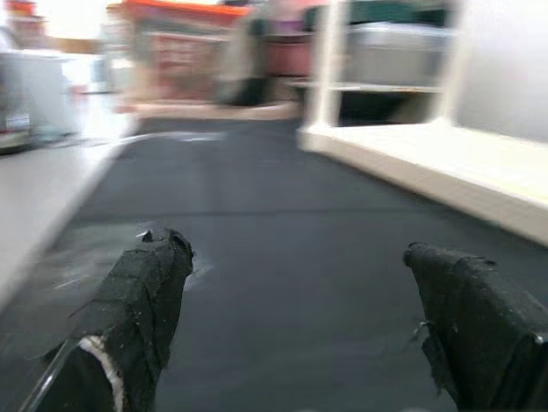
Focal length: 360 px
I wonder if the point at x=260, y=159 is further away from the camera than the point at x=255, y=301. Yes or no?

yes

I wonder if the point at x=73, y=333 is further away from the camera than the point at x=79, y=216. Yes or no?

no

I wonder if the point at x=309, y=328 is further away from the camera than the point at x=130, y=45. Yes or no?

no

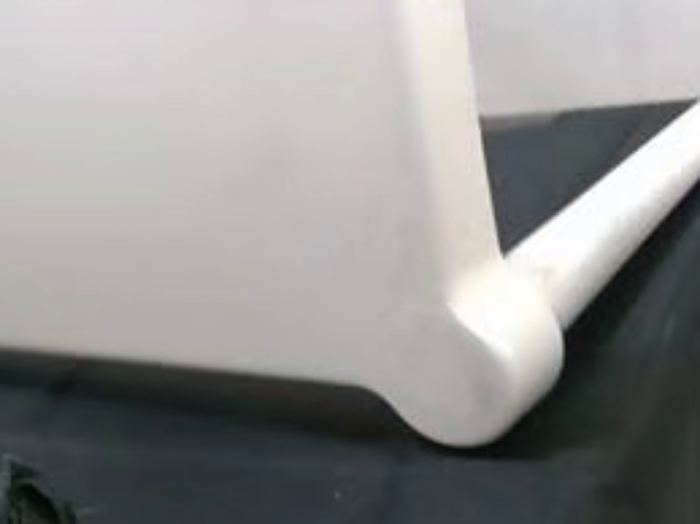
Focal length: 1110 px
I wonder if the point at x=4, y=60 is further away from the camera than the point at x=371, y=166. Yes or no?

yes

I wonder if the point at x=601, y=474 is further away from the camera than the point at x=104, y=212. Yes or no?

no

